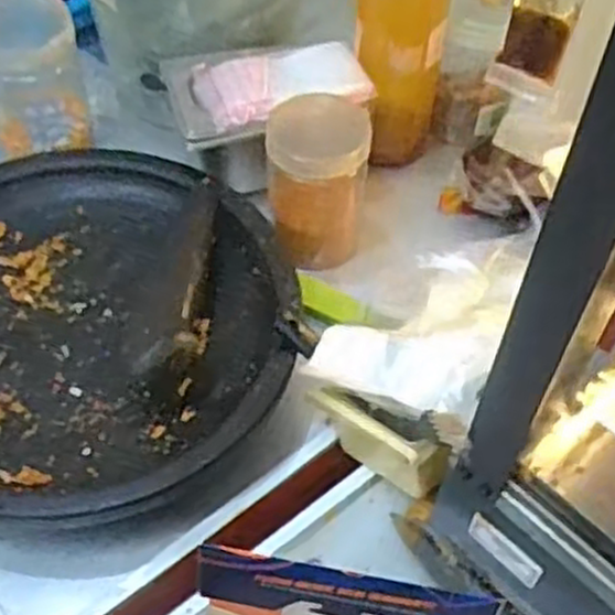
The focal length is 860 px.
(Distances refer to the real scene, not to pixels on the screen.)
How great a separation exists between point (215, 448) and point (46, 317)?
202 millimetres

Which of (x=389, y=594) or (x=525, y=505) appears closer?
(x=389, y=594)

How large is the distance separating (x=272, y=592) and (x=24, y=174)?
49.8 centimetres

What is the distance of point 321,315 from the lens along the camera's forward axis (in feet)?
2.427

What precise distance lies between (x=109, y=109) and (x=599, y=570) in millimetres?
679

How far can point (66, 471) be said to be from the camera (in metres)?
0.636

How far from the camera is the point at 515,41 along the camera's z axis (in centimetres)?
44.3

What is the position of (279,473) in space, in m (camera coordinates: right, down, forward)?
(-0.023, 0.139, 0.705)

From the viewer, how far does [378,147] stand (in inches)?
35.33

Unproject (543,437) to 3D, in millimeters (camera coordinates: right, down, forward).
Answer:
(158, 88, 578)

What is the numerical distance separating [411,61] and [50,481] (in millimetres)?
508

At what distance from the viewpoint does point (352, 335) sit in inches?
26.94

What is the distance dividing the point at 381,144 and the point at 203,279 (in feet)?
0.884

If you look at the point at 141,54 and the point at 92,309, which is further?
the point at 141,54

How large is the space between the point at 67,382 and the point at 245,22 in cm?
42.4

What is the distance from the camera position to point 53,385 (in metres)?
0.697

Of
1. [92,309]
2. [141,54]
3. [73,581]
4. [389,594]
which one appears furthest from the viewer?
[141,54]

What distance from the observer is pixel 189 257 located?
0.744 metres

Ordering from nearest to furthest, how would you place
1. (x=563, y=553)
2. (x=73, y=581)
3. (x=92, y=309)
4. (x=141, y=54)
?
(x=563, y=553) < (x=73, y=581) < (x=92, y=309) < (x=141, y=54)

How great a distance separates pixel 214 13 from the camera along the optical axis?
907 mm

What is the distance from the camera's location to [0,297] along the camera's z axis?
0.761 metres

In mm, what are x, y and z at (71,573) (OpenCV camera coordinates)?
(-181, 203, 632)

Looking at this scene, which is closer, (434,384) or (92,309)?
(434,384)
